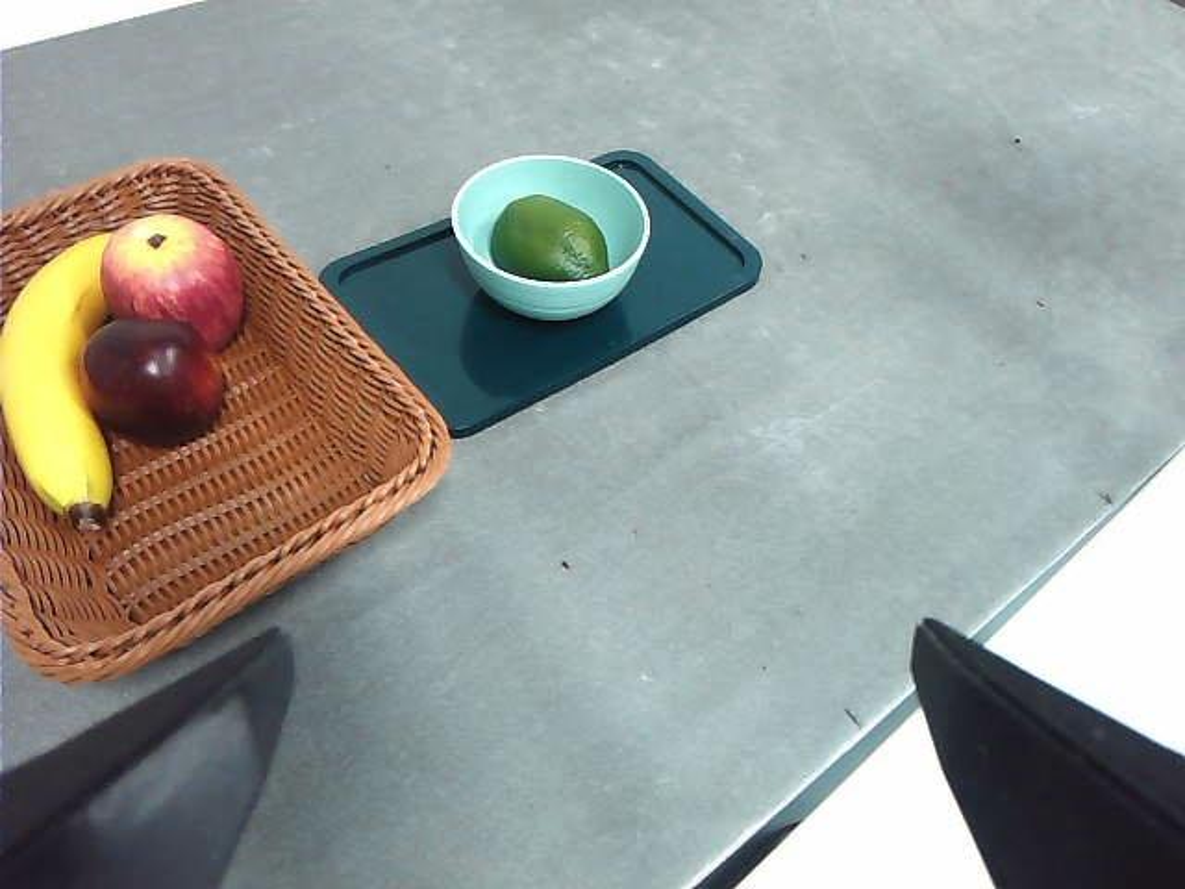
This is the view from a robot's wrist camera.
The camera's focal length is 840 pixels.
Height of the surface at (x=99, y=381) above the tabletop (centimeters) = 6.1
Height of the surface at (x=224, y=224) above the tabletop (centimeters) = 5.3
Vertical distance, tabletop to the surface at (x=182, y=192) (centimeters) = 5.4
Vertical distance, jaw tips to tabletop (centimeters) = 27.7
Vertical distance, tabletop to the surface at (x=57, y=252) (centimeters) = 4.1
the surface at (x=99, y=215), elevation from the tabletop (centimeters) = 5.2
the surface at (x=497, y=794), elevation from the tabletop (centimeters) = 0.0
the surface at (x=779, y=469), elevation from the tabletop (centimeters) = 0.0
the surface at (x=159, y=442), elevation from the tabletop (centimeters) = 2.3
